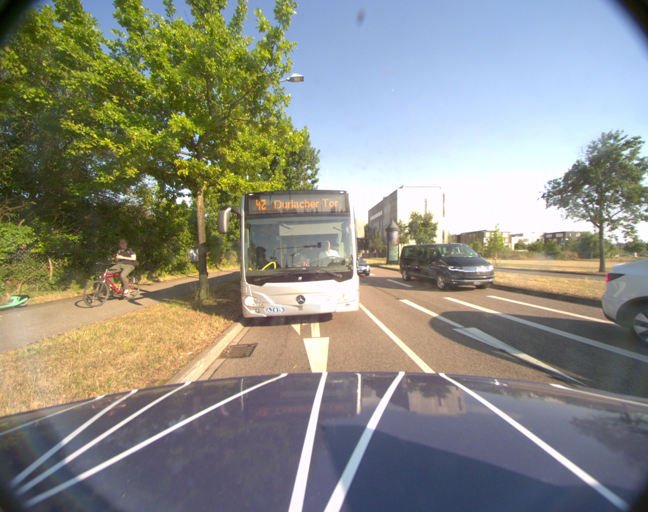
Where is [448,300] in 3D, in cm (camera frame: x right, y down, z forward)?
(420, 143, 774)

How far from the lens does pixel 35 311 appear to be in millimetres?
6008

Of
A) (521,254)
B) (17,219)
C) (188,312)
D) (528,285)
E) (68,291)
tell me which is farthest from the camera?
(521,254)

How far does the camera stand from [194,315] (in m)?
5.75

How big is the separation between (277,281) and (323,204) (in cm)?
183

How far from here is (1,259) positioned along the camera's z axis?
6028 mm

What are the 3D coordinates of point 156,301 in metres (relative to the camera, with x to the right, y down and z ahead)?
(-5.67, 1.44, 7.66)

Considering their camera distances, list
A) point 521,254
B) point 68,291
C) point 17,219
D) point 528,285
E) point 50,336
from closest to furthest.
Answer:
point 50,336, point 17,219, point 68,291, point 528,285, point 521,254

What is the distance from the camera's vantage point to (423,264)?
33.4ft

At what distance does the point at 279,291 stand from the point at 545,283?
1180 cm

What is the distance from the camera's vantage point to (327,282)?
14.3 ft

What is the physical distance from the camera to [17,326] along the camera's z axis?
4926mm

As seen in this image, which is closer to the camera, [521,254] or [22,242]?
[22,242]

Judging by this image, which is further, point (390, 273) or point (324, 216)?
point (390, 273)

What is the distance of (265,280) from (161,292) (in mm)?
7203

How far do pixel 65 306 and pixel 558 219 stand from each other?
106 ft

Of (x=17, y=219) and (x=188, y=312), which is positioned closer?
(x=188, y=312)

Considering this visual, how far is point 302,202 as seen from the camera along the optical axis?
4.77 metres

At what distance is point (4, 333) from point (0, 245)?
3.17 m

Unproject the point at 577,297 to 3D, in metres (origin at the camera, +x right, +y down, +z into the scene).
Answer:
(7.54, 1.18, 6.81)

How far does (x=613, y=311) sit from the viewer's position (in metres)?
3.72

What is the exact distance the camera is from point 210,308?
6301mm

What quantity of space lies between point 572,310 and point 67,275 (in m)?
15.4
